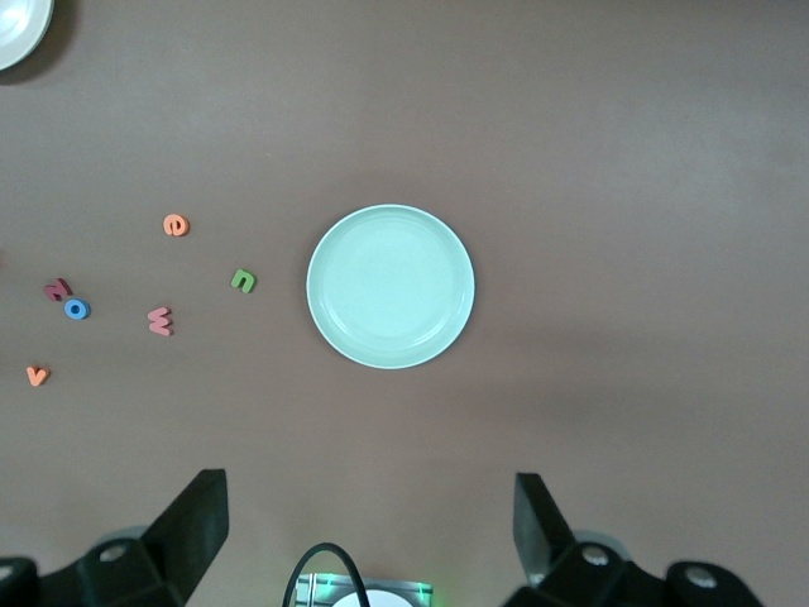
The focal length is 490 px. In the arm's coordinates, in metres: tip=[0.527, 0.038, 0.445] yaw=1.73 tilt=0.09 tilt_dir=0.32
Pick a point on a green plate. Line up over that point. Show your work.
Green plate: at (391, 286)
Spot straight below the gripper: (389, 281)
Gap right in the image ~ 0.001 m
Gap up in the image ~ -0.006 m
Image right, in the arm's axes = (cos(yaw), sin(yaw)) = (cos(1.73), sin(1.73)) = (-0.159, 0.987)
Image up, in the arm's axes = (-sin(yaw), cos(yaw)) = (-0.987, -0.159)
Move = gap right * image right + gap up * image up = 0.001 * (-0.159, 0.987) + (-0.006) * (-0.987, -0.159) = (0.006, 0.002) m
Goal = tip + move = (0.527, 0.038) + (0.006, 0.002) = (0.533, 0.040) m
Length of the move = sqrt(0.006**2 + 0.002**2) = 0.006 m
Lined up before the move (within 0.02 m)? 0.006 < 0.02, so yes
